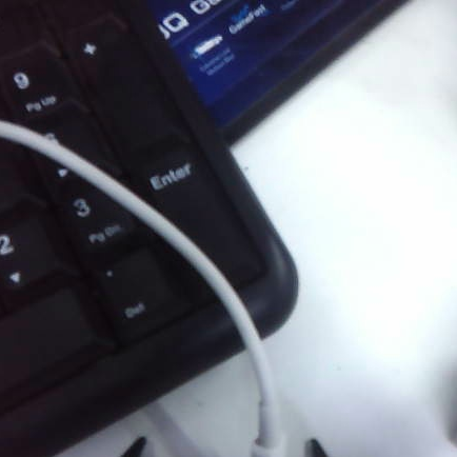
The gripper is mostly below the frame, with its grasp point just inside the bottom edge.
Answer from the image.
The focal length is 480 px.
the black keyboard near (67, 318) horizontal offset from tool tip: 0.036 m left
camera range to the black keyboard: 0.104 m
